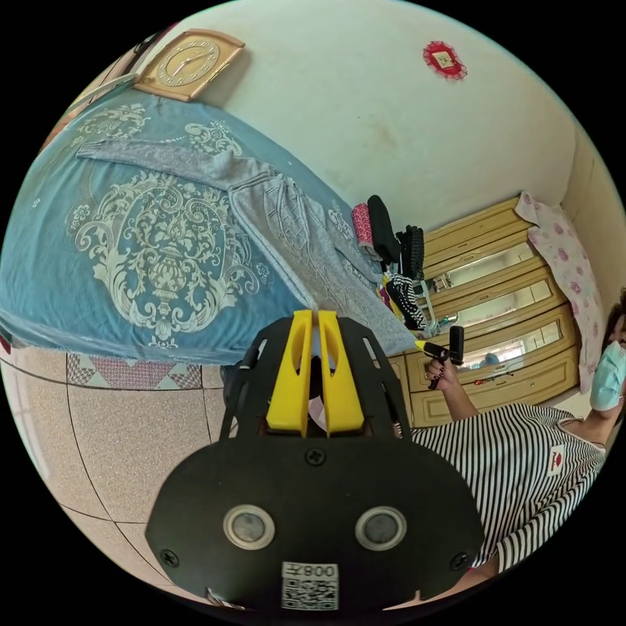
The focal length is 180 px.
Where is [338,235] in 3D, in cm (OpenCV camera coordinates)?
(12.9, -46.5, 94.8)

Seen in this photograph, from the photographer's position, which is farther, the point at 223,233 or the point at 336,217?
the point at 336,217

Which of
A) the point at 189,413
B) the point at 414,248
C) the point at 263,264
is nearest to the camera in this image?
the point at 263,264

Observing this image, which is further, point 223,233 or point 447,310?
point 447,310

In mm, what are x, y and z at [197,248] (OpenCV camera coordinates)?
(-271, -164, 355)

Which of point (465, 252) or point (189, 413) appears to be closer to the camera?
point (189, 413)

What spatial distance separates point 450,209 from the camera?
140.3 centimetres

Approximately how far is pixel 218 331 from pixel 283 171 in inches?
33.19

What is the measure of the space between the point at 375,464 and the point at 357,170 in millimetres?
1530

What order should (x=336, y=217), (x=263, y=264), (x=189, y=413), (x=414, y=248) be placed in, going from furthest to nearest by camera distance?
(x=414, y=248) → (x=336, y=217) → (x=189, y=413) → (x=263, y=264)

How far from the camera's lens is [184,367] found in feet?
2.49

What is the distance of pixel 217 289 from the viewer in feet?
1.22

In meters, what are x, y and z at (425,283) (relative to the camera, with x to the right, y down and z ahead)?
(1.218, -0.388, 1.783)

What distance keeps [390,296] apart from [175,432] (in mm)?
1443

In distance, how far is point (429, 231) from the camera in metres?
1.75

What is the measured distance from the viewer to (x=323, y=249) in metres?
0.76

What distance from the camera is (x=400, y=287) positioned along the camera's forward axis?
1.09 m

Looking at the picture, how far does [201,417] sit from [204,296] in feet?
2.50

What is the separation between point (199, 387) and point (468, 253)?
8.118 feet

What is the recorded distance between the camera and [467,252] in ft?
4.65

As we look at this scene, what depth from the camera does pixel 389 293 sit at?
1.13m

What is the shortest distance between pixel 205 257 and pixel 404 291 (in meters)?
1.09

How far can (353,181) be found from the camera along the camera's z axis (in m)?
1.15
